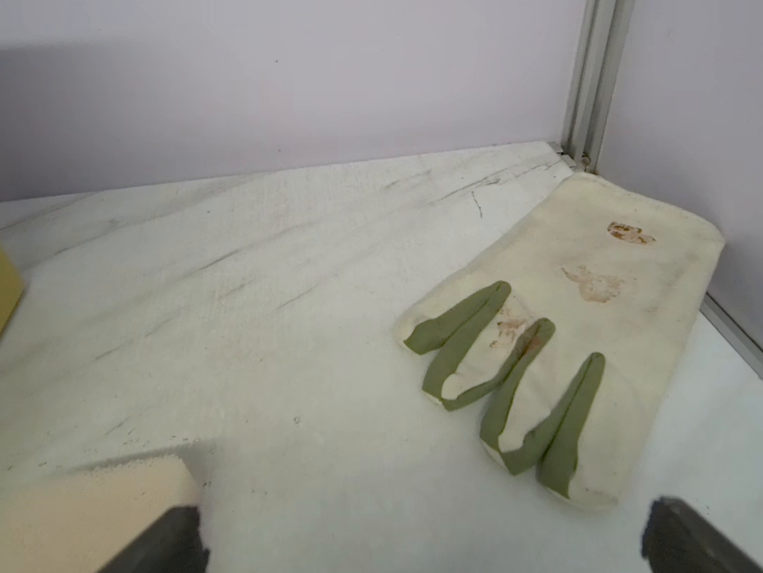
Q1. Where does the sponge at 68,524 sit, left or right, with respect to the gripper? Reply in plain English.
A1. In this image, the sponge at 68,524 sits on the gripper's left.

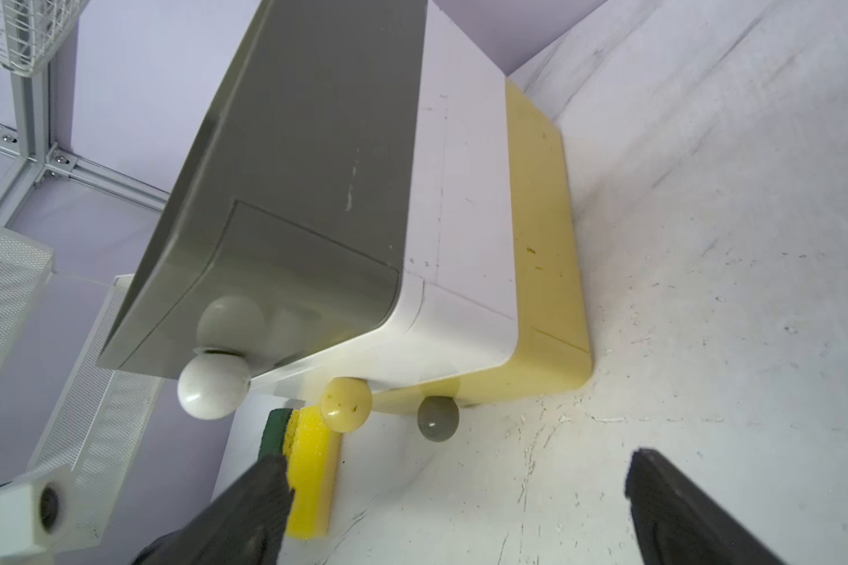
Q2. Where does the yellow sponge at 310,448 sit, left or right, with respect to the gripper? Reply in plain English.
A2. In this image, the yellow sponge at 310,448 sits on the gripper's left.

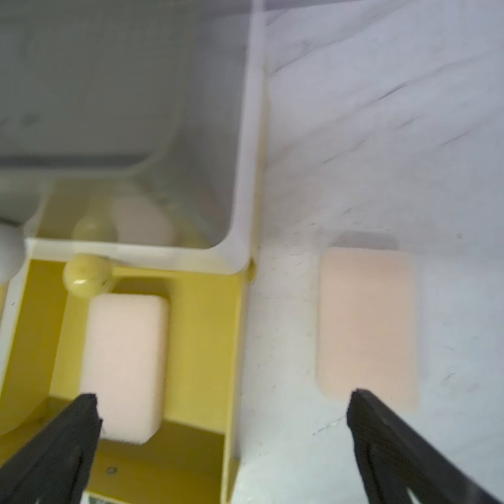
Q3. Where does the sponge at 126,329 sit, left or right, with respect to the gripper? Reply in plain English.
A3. In this image, the sponge at 126,329 sits on the gripper's left.

